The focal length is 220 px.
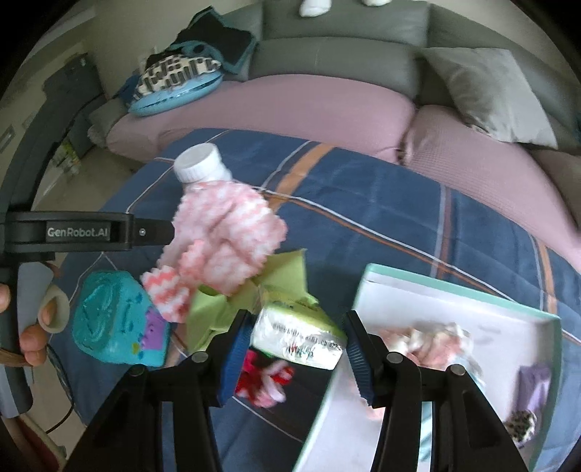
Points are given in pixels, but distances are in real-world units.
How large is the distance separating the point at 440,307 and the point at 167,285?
0.867ft

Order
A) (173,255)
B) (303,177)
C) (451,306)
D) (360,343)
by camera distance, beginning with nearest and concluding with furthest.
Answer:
(360,343) → (451,306) → (173,255) → (303,177)

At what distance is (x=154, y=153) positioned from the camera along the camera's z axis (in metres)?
0.687

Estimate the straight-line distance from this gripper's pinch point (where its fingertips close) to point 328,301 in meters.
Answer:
0.080

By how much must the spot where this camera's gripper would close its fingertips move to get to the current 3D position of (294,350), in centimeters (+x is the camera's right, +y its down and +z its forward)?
(-0.1, 0.8, -2.9)

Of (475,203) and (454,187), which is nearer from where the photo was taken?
(475,203)

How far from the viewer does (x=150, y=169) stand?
14.29 inches

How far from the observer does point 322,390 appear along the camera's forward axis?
16.1 centimetres

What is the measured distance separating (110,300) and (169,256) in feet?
0.357

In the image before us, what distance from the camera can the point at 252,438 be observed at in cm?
14.1

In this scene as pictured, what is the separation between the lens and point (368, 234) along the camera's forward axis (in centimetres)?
23.7

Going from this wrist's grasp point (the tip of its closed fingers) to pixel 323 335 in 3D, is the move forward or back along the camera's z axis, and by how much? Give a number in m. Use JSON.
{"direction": "back", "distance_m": 0.028}

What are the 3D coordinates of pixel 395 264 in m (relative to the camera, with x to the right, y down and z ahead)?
(0.105, 0.008, 0.215)

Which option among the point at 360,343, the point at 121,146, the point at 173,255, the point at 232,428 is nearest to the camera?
the point at 360,343

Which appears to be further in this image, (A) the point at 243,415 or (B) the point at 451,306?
(B) the point at 451,306

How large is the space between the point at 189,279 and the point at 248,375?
0.337 feet

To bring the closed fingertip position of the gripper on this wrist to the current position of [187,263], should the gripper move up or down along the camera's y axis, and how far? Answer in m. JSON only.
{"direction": "up", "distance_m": 0.028}

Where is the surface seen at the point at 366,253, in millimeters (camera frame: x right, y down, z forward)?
(75, -3, 226)

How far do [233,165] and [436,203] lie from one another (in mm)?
309

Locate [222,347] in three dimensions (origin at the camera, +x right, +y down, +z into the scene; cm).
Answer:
(-2.9, 3.7, 8.2)

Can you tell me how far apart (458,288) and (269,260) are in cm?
18.5

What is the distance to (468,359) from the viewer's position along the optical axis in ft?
0.489

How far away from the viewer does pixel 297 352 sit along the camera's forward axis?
10.0cm

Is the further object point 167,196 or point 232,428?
point 167,196

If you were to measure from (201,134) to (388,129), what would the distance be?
430 millimetres

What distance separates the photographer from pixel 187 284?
0.628 ft

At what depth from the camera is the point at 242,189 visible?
0.228m
